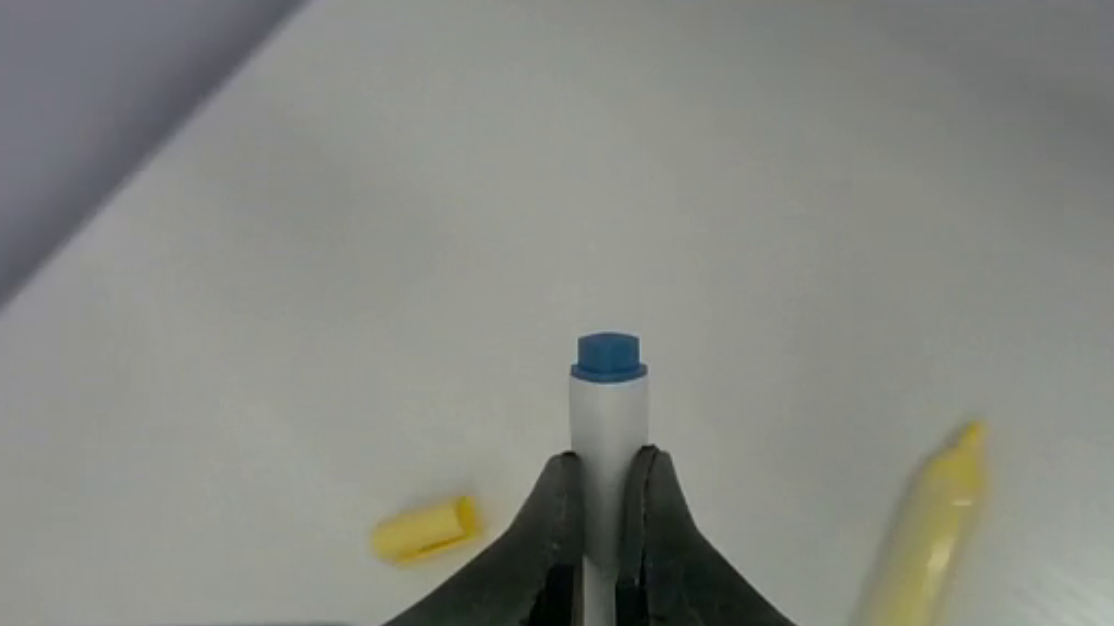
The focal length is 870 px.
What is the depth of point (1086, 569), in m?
0.289
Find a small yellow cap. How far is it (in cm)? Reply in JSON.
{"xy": [425, 528], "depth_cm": 33.5}
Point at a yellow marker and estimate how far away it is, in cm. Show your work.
Pixel: (923, 543)
Opposite edges: (893, 517), (962, 546)
Size in the image = √((962 − 893)² + (546 − 517)²) = 75 px
True size ≈ 2.4 cm
Depth = focal length × true size / size in the image = 870 × 2.4 / 75 = 27.8 cm
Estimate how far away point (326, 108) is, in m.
0.441
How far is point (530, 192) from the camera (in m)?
0.394
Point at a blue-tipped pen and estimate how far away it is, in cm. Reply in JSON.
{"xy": [607, 403], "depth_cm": 13.7}
